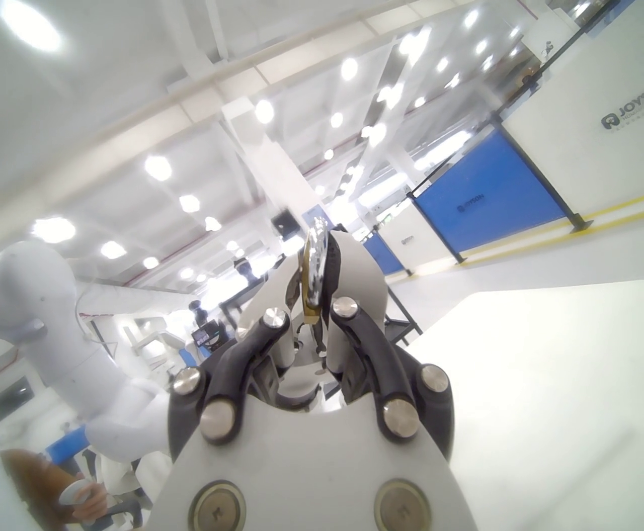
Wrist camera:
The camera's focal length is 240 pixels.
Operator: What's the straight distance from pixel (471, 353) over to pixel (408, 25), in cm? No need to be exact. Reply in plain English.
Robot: A string stretched from pixel (471, 353) to pixel (408, 25) would measure 460 centimetres.
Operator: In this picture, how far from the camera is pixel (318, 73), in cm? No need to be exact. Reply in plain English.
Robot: The camera sees pixel (318, 73) at a depth of 341 centimetres.
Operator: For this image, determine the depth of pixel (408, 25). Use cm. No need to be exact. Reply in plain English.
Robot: Seen from the camera, pixel (408, 25) lies at a depth of 327 centimetres.
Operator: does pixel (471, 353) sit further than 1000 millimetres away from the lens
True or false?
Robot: false
